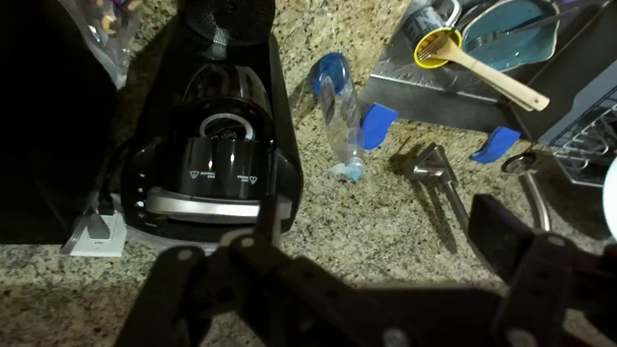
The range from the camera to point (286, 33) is 22.8 inches.
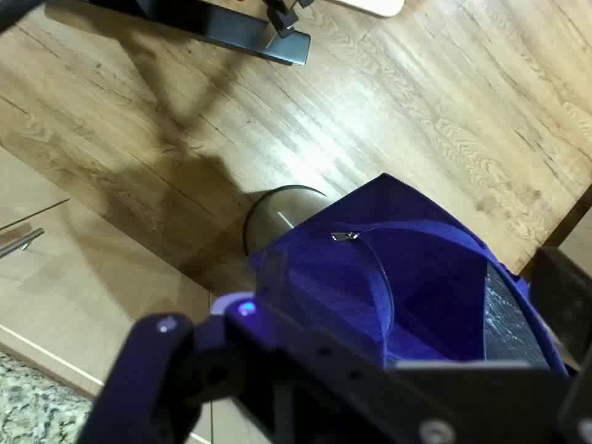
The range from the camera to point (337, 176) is 54.1 inches.
